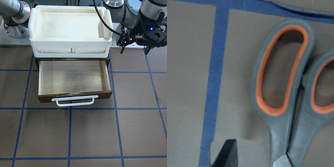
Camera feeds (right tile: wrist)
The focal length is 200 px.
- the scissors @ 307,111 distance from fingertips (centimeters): 4
